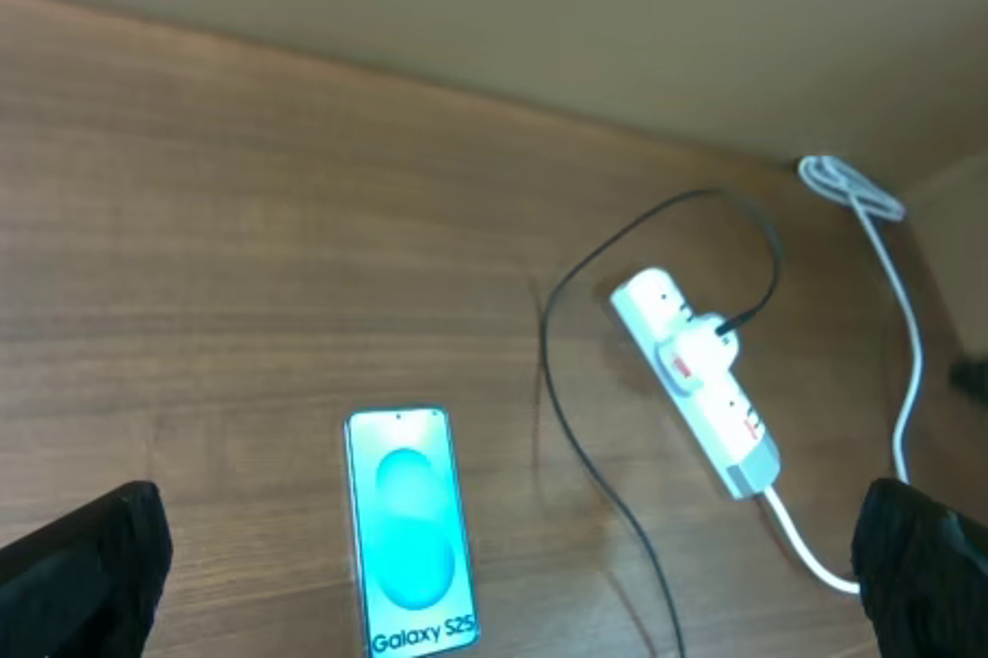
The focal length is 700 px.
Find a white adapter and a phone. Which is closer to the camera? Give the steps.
White adapter: pixel (690, 353), depth ≈ 56.2 cm
Phone: pixel (419, 613), depth ≈ 41.5 cm
Depths: 41.5 < 56.2
Closer: phone
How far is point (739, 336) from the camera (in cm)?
68.7
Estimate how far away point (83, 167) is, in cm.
42.8
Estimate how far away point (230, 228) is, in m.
0.462
